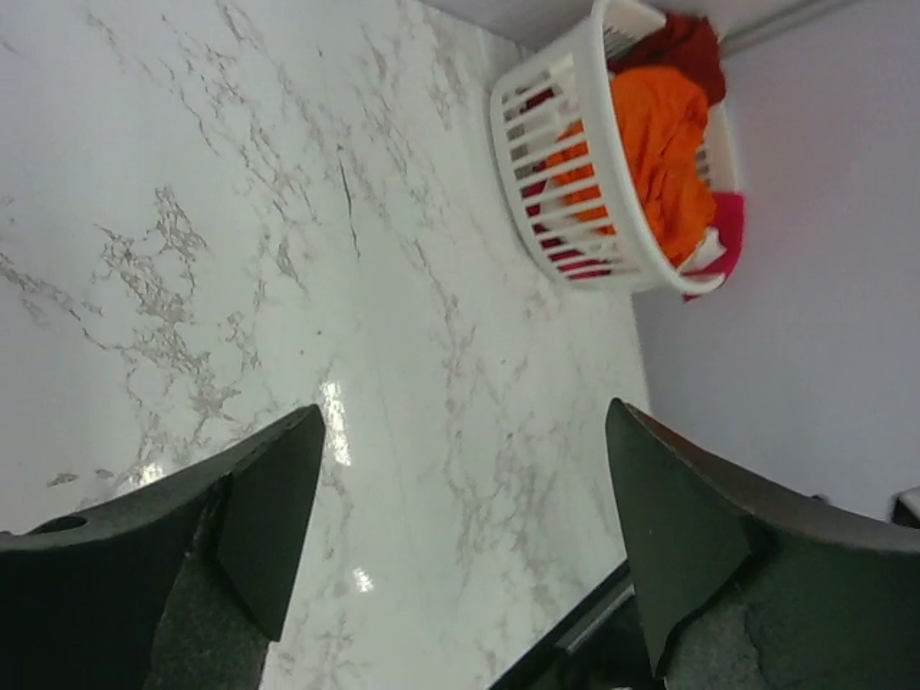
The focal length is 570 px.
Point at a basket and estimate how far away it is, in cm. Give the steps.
Position in the image: (557, 89)
Edge pixels: (567, 32), (626, 291)
Span in the image = √((626 − 567)² + (291 − 32)²) = 266 px
Real span ≈ 29.0 cm
Distance = focal length × real span ÷ span in the image = 570 × 29.0 ÷ 266 = 62.1 cm
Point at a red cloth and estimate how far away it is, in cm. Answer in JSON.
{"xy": [684, 46], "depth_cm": 70.4}
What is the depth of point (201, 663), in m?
0.08
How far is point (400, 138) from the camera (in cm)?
54.5
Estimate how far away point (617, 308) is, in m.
0.84
